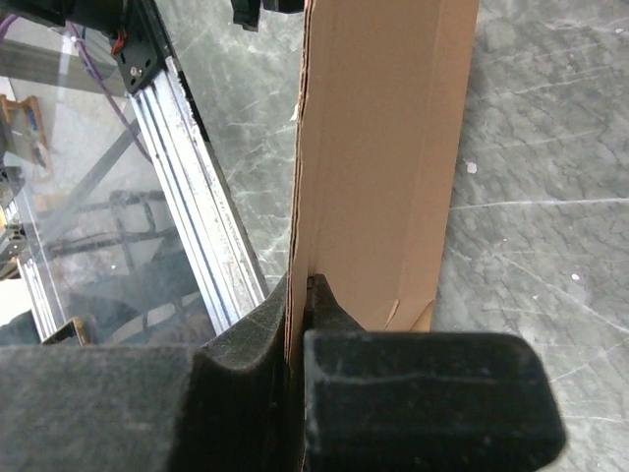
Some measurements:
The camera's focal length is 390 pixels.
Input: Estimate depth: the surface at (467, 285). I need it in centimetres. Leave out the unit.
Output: 28.6
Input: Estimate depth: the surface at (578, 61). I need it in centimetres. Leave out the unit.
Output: 23.5
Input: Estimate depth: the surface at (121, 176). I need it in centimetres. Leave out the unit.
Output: 52.0
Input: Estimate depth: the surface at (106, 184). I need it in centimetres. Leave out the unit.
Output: 54.6
